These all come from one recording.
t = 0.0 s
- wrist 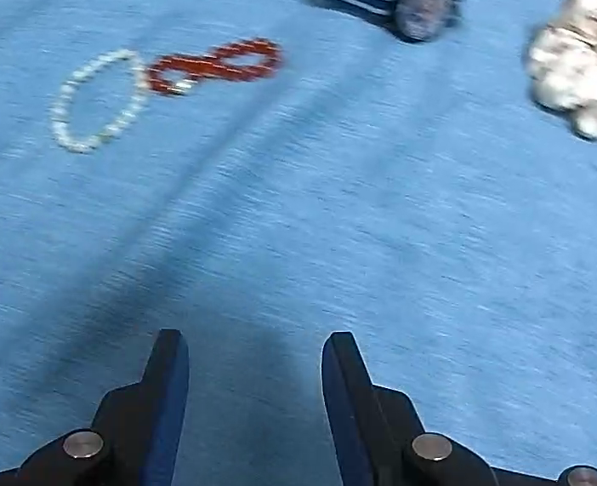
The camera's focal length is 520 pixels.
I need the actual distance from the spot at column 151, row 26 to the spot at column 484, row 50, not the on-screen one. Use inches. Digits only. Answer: 7.5
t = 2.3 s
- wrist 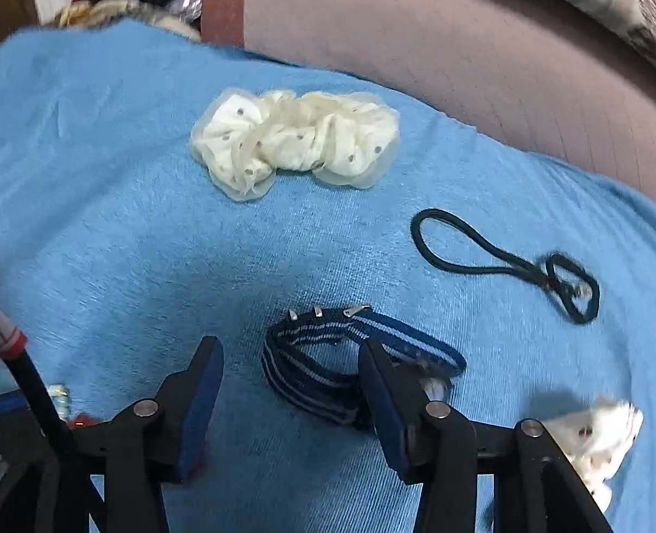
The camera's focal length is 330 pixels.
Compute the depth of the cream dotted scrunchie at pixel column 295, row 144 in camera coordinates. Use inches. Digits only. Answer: 7.2
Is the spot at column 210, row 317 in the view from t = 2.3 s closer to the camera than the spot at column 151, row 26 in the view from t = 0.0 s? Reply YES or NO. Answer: YES
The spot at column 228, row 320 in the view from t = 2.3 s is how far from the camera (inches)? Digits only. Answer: 5.8
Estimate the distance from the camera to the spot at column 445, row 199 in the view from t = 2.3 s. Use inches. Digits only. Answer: 8.5
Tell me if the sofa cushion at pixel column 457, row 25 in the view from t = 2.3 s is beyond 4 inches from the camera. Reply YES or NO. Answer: YES
